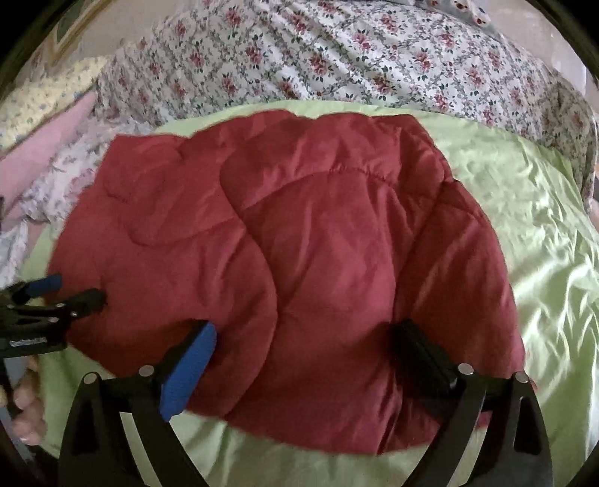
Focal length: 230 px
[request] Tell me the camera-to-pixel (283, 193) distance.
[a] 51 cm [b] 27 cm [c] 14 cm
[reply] c
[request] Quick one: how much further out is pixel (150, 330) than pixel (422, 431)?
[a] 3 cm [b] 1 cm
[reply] a
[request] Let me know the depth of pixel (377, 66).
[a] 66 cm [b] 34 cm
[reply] b
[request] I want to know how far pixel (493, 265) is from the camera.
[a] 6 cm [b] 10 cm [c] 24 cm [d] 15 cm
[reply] b
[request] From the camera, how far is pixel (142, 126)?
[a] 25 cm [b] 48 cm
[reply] b
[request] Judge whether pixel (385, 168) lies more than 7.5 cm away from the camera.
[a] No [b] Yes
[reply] b
